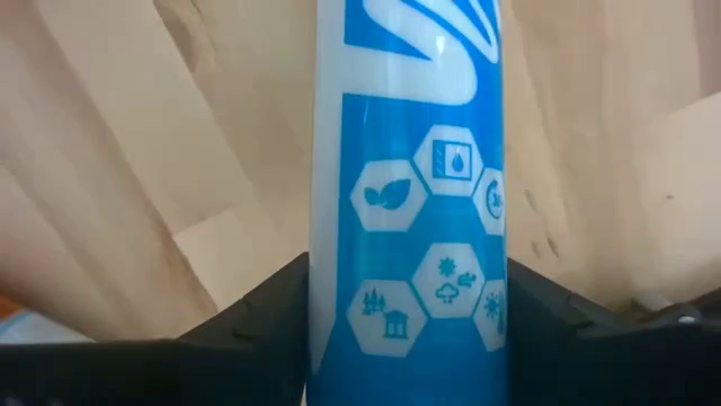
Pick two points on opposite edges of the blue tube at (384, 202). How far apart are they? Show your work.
True size: about 4.0 cm
Edges: (312, 202), (504, 202)
Size in pixels = 504 - 312 = 192 px
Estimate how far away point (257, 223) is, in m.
0.178
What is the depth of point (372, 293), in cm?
6.7
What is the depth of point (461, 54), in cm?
7.3
